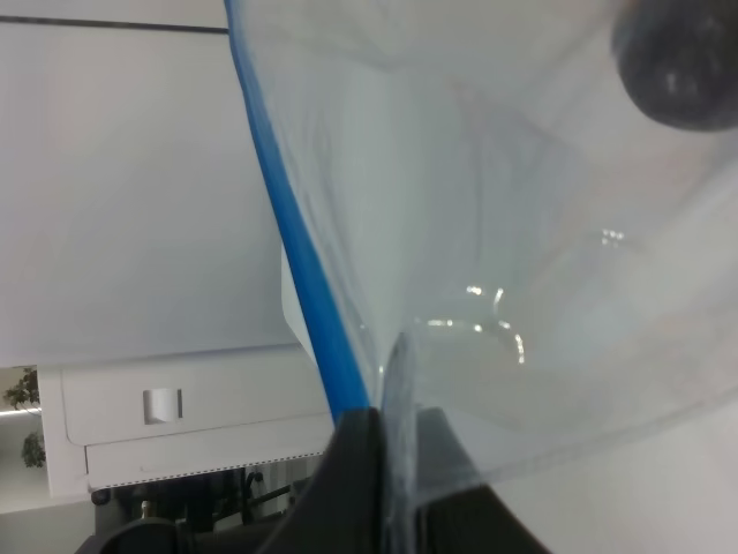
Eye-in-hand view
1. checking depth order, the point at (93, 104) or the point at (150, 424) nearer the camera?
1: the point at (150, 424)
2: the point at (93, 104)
2: the point at (93, 104)
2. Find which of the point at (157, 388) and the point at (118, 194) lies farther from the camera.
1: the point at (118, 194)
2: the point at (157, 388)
2: the point at (157, 388)
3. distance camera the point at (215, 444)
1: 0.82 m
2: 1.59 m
2: 1.59 m
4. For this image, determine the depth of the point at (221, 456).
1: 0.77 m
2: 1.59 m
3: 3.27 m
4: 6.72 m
2: 1.59 m
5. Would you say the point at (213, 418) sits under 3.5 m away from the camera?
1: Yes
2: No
1: Yes
